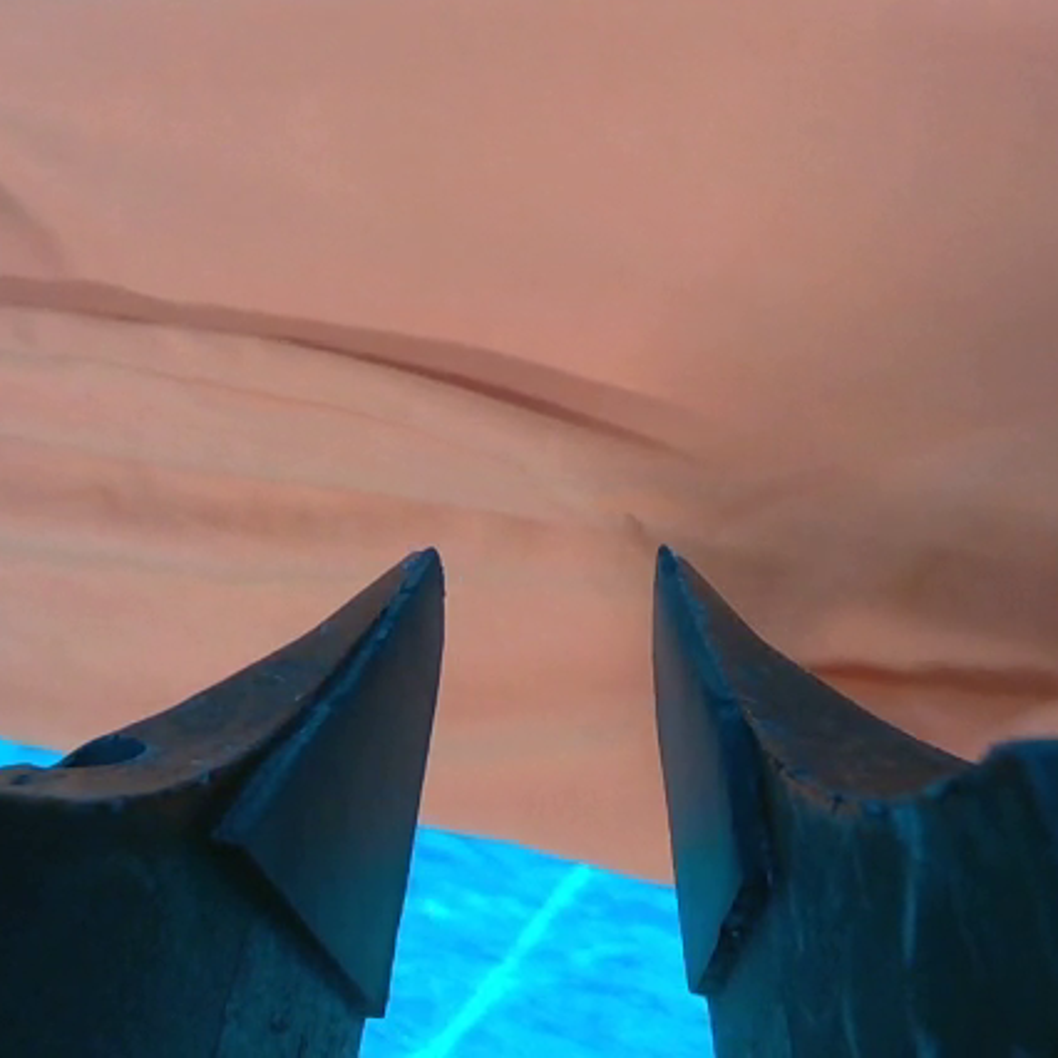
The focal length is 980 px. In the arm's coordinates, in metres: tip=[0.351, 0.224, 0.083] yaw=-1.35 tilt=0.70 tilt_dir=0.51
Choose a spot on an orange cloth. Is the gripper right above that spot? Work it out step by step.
Orange cloth: pixel (897, 276)
Spot straight below the gripper: (634, 477)
Gap right in the picture ≈ 0.053 m
Gap up in the picture ≈ 0.043 m
Picture right, in the arm's axes = (cos(yaw), sin(yaw)) = (cos(-1.35), sin(-1.35)) = (0.219, -0.976)
Picture up, in the arm's axes = (-sin(yaw), cos(yaw)) = (0.976, 0.219)
Move = gap right × picture right + gap up × picture up = 0.053 × (0.219, -0.976) + 0.043 × (0.976, 0.219) = (0.054, -0.042) m
Target = tip + move = (0.351, 0.224) + (0.054, -0.042) = (0.405, 0.182) m
Distance to move = √(0.054² + (-0.042)²) = 0.068 m
Lined up (within 0.02 m)? 0.068 ≥ 0.02, so no
